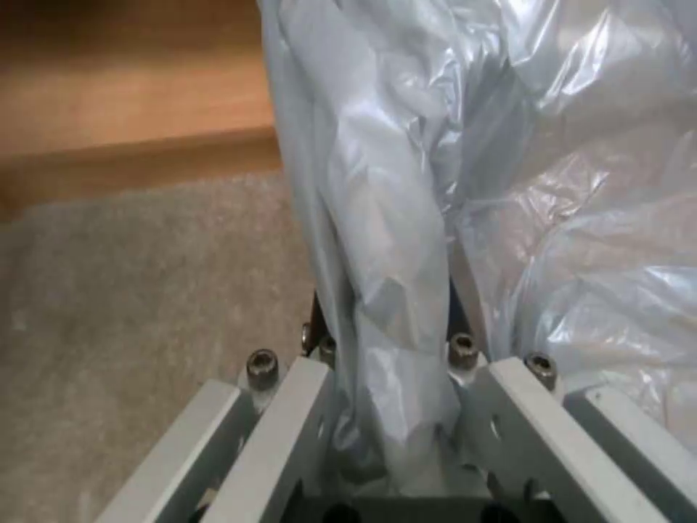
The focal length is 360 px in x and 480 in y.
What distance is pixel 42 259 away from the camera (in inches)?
14.17

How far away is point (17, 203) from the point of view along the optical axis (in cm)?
36.3

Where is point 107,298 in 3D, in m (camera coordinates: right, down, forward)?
(-0.245, 0.029, 0.357)

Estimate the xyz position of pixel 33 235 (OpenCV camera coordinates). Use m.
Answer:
(-0.330, -0.019, 0.366)

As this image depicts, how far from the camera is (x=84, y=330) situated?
0.34m

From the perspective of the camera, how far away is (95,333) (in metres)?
0.34

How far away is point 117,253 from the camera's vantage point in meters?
0.37

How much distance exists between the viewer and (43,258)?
0.36m

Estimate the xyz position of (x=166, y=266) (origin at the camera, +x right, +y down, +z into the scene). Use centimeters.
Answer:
(-19.2, 0.5, 37.3)

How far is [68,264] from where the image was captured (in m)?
0.36

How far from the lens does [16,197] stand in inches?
14.10

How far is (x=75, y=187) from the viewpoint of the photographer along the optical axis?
1.213 ft
